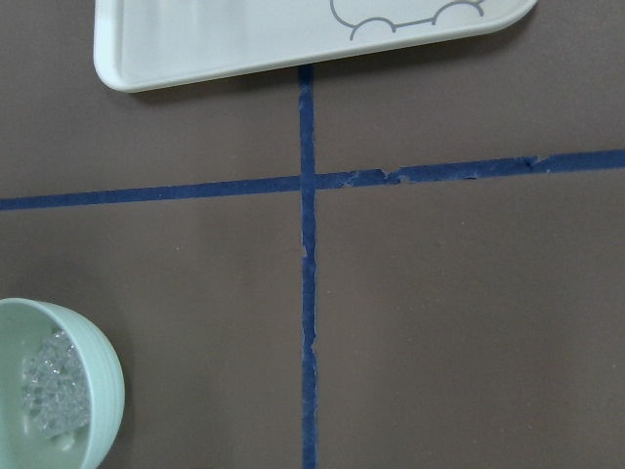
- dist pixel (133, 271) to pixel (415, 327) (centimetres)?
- 20.7 centimeters.
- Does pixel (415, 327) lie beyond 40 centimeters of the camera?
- No.
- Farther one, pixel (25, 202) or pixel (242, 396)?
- Pixel (25, 202).
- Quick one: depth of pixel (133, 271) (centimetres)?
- 33.4 centimeters.
